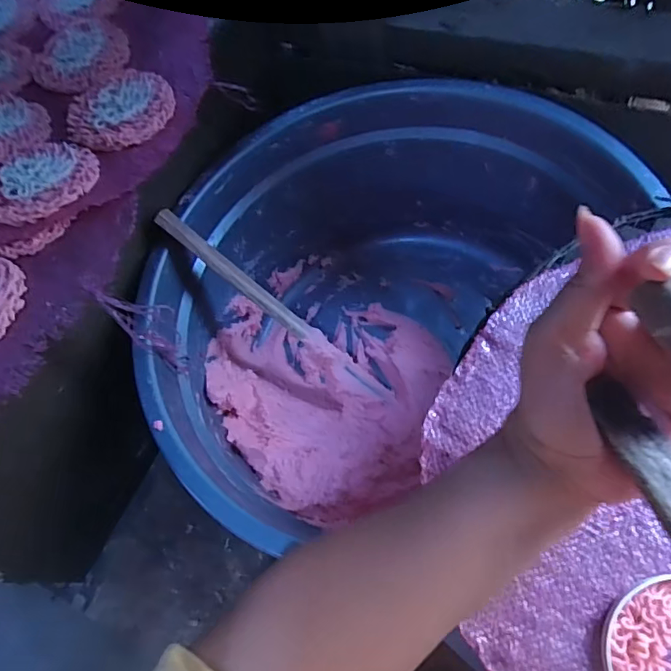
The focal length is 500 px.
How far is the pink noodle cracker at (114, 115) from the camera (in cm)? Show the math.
Edges: (72, 141), (170, 86)
Actual size: about 8.6 cm
Size in the image = sqrt((170 - 72)^2 + (141 - 86)^2) = 112 px
Distance from the camera = focal length * actual size / size in the image = 500 * 8.6 / 112 = 38.4 cm
